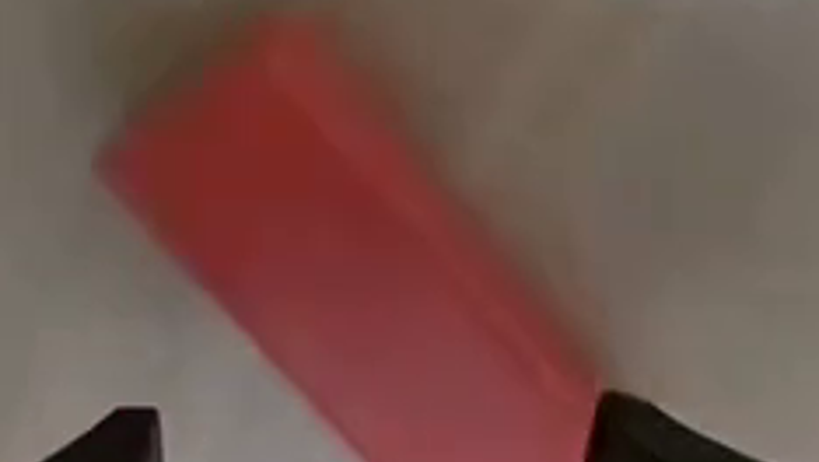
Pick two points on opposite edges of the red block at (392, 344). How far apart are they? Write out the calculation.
Real size ≈ 2.5 cm
Edge pixels: (320, 409), (495, 252)
Apparent size = √((495 − 320)² + (409 − 252)²) = 235 px
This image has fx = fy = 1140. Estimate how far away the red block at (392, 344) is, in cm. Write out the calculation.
Depth = focal length × real size / apparent size = 1140 × 2.5 / 235 = 12.1 cm
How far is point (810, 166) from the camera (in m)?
0.122
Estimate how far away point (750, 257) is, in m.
0.126
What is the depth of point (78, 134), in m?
0.123
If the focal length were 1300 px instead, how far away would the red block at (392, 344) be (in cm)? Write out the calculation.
Depth = focal length × real size / apparent size = 1300 × 2.5 / 235 = 13.8 cm
